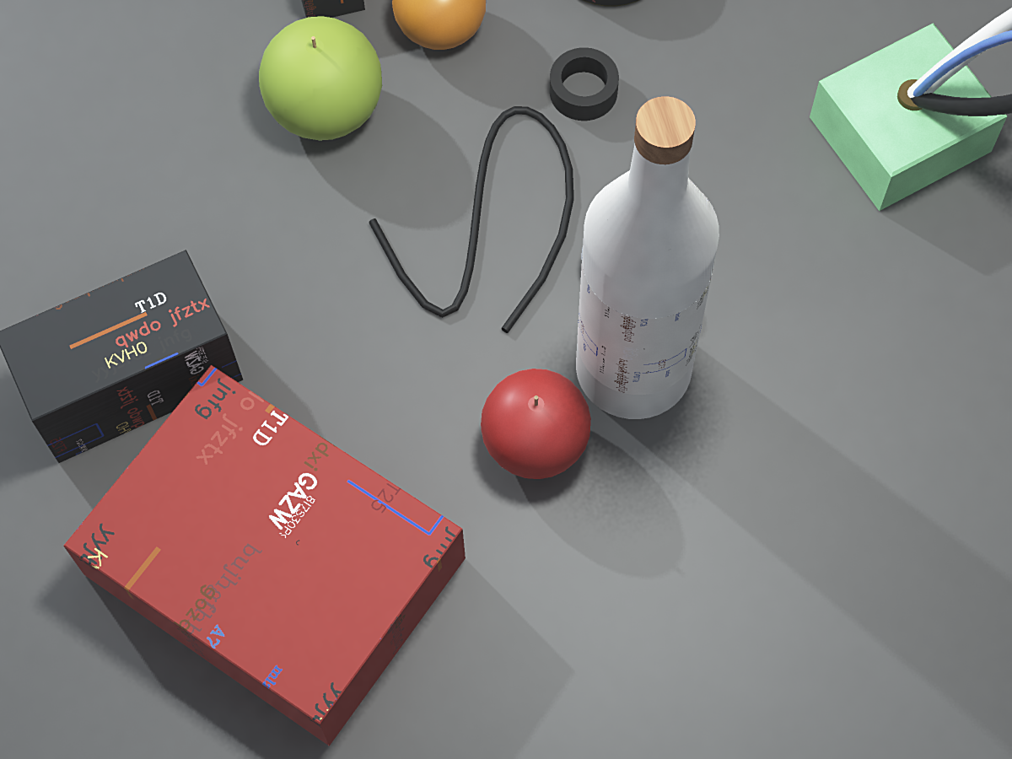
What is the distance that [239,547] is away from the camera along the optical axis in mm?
1103

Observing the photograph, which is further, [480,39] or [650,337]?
[480,39]

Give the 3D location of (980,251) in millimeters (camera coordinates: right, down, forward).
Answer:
(318, -86, 1243)

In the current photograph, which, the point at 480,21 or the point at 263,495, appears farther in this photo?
the point at 480,21

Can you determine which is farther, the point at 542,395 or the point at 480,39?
the point at 480,39

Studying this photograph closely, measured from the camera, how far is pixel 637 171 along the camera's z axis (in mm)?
966

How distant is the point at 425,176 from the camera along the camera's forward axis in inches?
50.02

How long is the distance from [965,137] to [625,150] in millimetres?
227

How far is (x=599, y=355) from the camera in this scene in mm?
1131

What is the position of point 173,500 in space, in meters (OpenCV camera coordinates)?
(-0.200, 0.073, 1.116)

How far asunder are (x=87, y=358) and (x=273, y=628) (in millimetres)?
207

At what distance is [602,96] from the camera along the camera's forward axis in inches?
50.11

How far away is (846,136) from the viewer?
1.245m

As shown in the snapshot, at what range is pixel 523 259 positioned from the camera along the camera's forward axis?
1.244 metres

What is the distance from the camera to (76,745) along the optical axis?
3.658ft

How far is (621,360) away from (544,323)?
11.8cm

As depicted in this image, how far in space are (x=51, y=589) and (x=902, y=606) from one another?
0.528m
